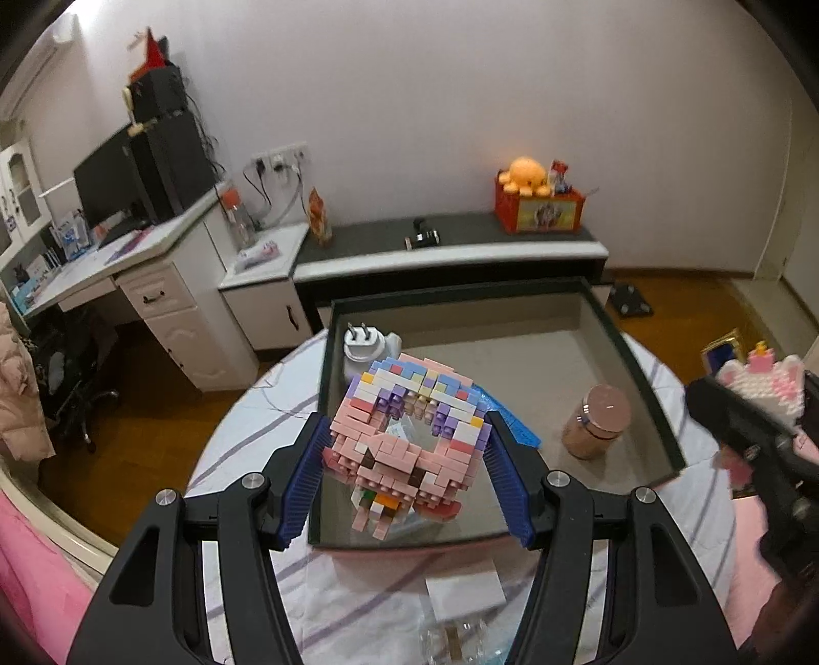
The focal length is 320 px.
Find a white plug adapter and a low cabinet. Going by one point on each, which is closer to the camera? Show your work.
White plug adapter: pixel (366, 345), depth ≈ 26.9 cm
Low cabinet: pixel (451, 255), depth ≈ 101.4 cm
Comparison: 26.9 < 101.4
Closer to the camera: white plug adapter
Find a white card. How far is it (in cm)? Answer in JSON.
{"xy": [463, 583], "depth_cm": 16.0}
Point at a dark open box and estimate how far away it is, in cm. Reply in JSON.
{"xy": [635, 369], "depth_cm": 22.3}
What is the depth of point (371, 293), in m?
1.08
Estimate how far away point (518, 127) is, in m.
0.99
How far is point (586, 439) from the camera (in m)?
0.21
